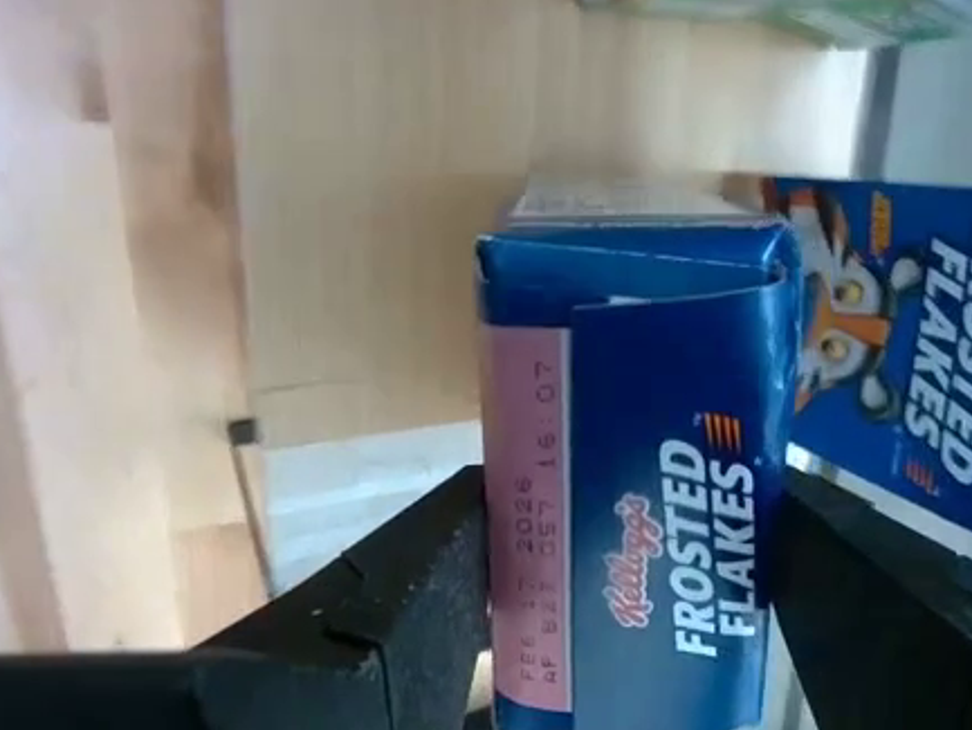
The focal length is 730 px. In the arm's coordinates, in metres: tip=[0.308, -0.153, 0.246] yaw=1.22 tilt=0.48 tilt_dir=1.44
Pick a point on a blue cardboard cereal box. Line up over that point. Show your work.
Blue cardboard cereal box: at (634, 466)
Going straight down, the gripper lands at: (646, 502)
Offset right in the image ≈ -0.011 m
Offset up in the image ≈ 0.012 m
Image right, in the arm's axes = (cos(yaw), sin(yaw)) = (cos(1.22), sin(1.22)) = (0.344, 0.939)
Image up, in the arm's axes = (-sin(yaw), cos(yaw)) = (-0.939, 0.344)
Move = offset right × image right + offset up × image up = -0.011 × (0.344, 0.939) + 0.012 × (-0.939, 0.344) = (-0.015, -0.006) m
Target = tip + move = (0.308, -0.153) + (-0.015, -0.006) = (0.293, -0.159) m
Length of the move = √((-0.015)² + (-0.006)²) = 0.016 m
Lined up before the move (within 0.02 m)? 0.016 < 0.02, so yes
